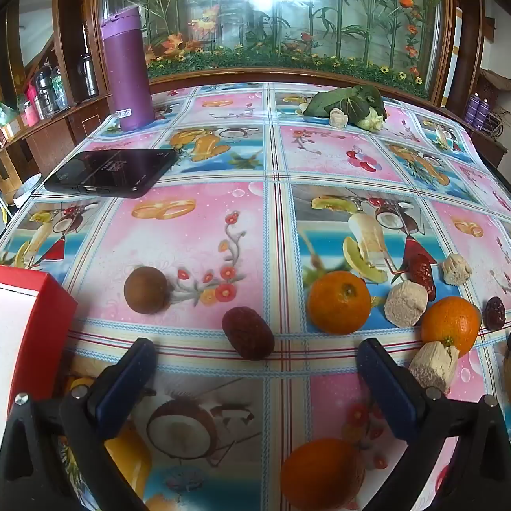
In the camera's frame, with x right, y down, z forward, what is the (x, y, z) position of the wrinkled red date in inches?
[-0.1, 1.1, 4.1]
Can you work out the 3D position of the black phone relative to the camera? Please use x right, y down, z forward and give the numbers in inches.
[-5.5, -3.6, 7.6]
